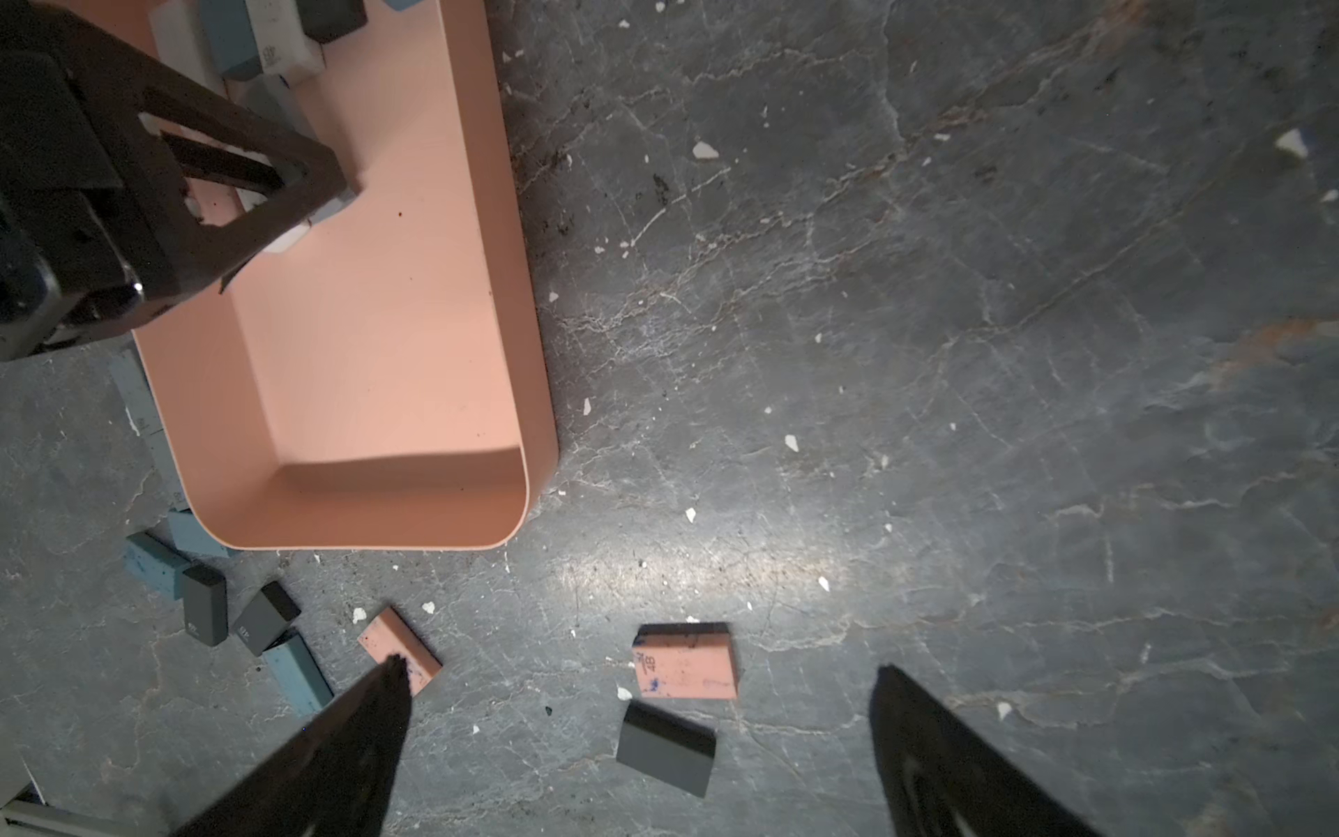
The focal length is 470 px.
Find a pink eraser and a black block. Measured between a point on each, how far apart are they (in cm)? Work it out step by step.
Pink eraser: pixel (388, 637), depth ≈ 25.6 cm
Black block: pixel (667, 748), depth ≈ 22.2 cm
Offset across the image ≈ 15.4 cm
Depth offset = 25.6 - 22.2 = 3.4 cm
Distance = sqrt(offset across the image^2 + depth offset^2) = sqrt(15.4^2 + 3.4^2) = 15.8 cm
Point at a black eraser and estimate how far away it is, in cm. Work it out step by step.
Location: (202, 579)
Opposite edges: (201, 564), (208, 645)
Apparent span = sqrt((208 - 201)^2 + (645 - 564)^2) = 81 px
Actual span ≈ 4.9 cm
Distance from the camera = focal length * actual span / apparent span = 470 * 4.9 / 81 = 28.4 cm
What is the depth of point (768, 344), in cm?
17.9
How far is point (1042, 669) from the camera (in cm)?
17.9
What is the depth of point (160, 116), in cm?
13.2
